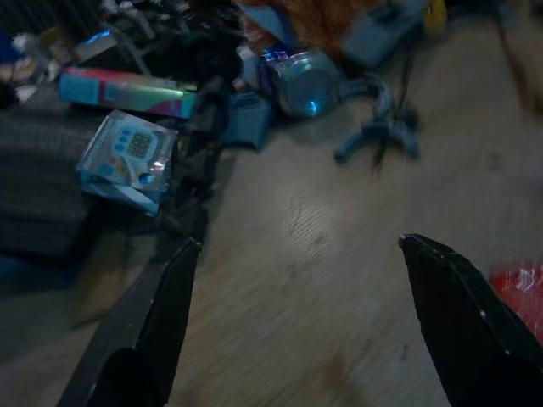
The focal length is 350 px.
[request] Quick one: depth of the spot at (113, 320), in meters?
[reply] 0.07m.
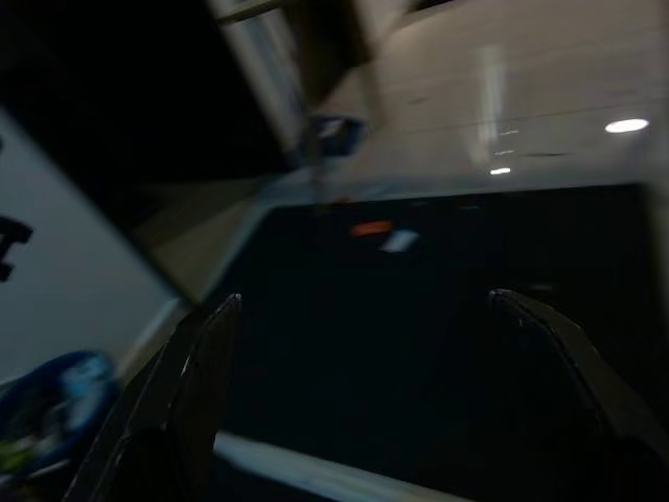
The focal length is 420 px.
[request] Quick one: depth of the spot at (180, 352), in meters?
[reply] 0.08m.
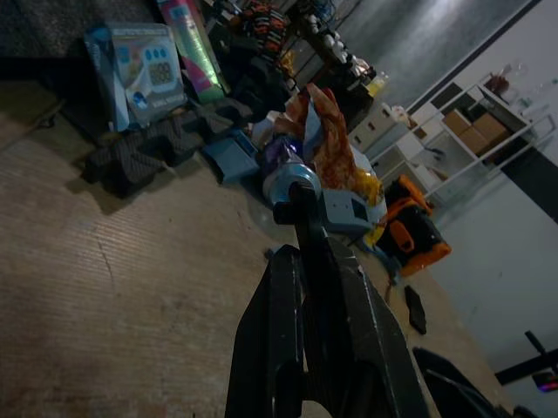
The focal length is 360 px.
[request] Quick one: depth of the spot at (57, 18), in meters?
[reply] 0.23m.
